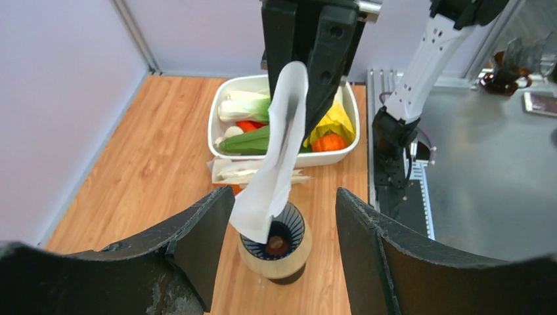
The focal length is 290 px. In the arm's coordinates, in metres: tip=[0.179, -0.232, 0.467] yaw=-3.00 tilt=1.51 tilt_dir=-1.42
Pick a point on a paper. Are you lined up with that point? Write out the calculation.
Paper: pixel (261, 199)
Where the gripper would land if lowered straight down: (307, 313)
Error right in the picture ≈ -0.018 m
Error up in the picture ≈ 0.019 m
Picture right, in the arm's axes = (cos(yaw), sin(yaw)) = (cos(-3.00), sin(-3.00)) = (-0.990, -0.141)
Picture up, in the arm's axes = (-sin(yaw), cos(yaw)) = (0.141, -0.990)
Move = error right · picture right + error up · picture up = -0.018 · (-0.990, -0.141) + 0.019 · (0.141, -0.990) = (0.020, -0.016) m
Goal = tip + move = (0.179, -0.232) + (0.020, -0.016) = (0.199, -0.248) m
Length of the move = √(0.020² + (-0.016)²) = 0.026 m
Lined up (within 0.02 m)? 0.026 ≥ 0.02, so no
